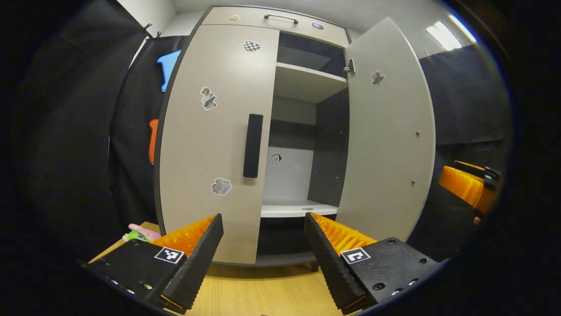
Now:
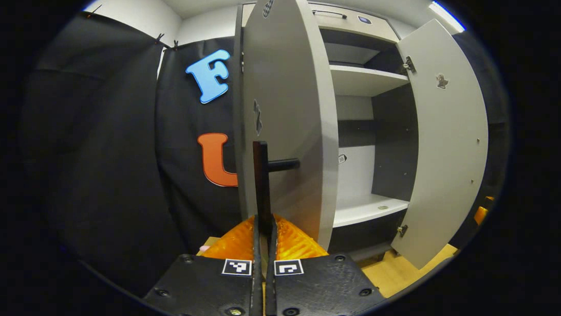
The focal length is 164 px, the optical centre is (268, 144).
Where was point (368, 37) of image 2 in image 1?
[318, 42]
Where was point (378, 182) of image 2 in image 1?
[313, 188]
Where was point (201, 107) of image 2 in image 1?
[160, 94]
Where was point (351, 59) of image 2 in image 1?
[302, 65]
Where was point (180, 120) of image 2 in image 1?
[139, 103]
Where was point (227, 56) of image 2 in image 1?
hidden
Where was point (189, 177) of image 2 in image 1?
[134, 158]
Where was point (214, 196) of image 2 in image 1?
[152, 180]
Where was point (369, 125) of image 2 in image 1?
[309, 129]
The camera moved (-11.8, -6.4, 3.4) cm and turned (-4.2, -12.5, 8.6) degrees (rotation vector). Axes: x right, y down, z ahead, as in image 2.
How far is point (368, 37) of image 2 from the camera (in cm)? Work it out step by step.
In image 1: (318, 42)
Lens distortion: too large to triangulate
Estimated depth ≈ 31.2 cm
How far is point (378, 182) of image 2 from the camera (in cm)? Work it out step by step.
In image 1: (313, 188)
Lens distortion: too large to triangulate
Estimated depth ≈ 57.4 cm
